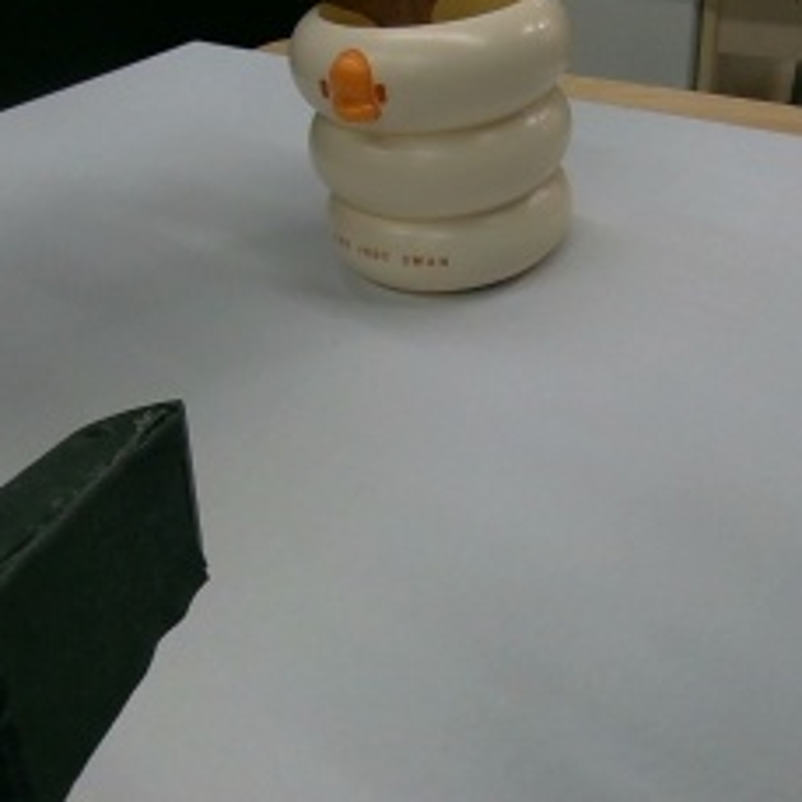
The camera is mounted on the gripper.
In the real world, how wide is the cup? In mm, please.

Roughly 96 mm

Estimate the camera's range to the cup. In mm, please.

Roughly 260 mm

